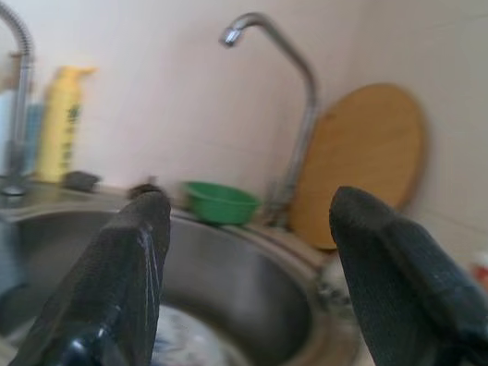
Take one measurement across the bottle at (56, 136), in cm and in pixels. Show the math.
True size ≈ 18.8 cm
Edges: (45, 181), (74, 67)
Size in the image = √((74 − 45)² + (181 − 67)²) = 118 px
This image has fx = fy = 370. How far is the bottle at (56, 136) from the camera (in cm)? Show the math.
Distance from the camera = focal length × true size ÷ size in the image = 370 × 18.8 ÷ 118 = 58.9 cm
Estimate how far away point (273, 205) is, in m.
0.67
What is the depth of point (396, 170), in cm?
50.4
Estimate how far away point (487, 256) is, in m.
0.31
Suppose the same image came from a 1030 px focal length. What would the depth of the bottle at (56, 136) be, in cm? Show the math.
Distance from the camera = focal length × true size ÷ size in the image = 1030 × 18.8 ÷ 118 = 164.1 cm
